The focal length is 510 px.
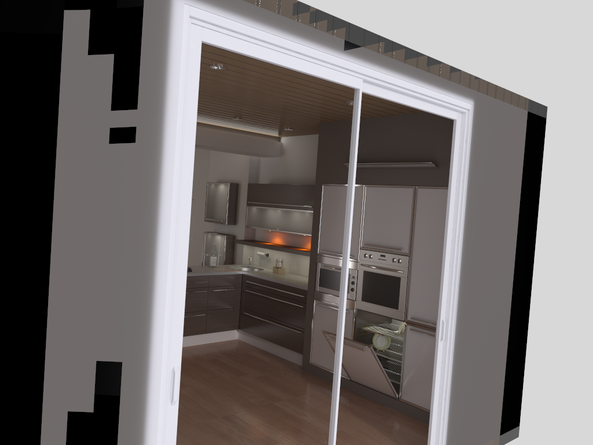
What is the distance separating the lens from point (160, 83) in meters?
2.07

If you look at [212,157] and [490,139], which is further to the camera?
[212,157]

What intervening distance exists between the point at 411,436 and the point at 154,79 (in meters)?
3.46

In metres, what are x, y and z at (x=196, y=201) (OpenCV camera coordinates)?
(-1.68, -0.35, 8.58)

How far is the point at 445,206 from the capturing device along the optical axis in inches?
172

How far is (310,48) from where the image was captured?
8.51 ft

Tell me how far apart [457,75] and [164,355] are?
2.62 metres

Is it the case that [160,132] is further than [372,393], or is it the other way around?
[372,393]

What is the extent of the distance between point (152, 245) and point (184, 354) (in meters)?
4.10

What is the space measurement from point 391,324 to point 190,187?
3708 millimetres

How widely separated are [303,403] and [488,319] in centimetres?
182

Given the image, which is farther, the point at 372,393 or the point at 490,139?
the point at 372,393

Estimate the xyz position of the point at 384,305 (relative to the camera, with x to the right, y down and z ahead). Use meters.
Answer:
(0.83, 0.78, 4.81)

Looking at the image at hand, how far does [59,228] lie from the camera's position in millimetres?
1857

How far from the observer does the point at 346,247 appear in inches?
116

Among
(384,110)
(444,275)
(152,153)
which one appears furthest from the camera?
(384,110)

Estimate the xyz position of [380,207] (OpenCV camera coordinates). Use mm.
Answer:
(802, -146, 4889)

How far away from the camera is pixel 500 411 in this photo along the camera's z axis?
4258 mm

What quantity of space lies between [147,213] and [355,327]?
11.2 feet

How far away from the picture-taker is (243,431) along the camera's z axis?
4.03 m

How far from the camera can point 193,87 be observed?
220cm

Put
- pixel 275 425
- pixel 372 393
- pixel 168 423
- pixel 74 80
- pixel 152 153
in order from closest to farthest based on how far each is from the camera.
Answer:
pixel 74 80 < pixel 152 153 < pixel 168 423 < pixel 275 425 < pixel 372 393

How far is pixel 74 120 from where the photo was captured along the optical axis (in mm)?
1862
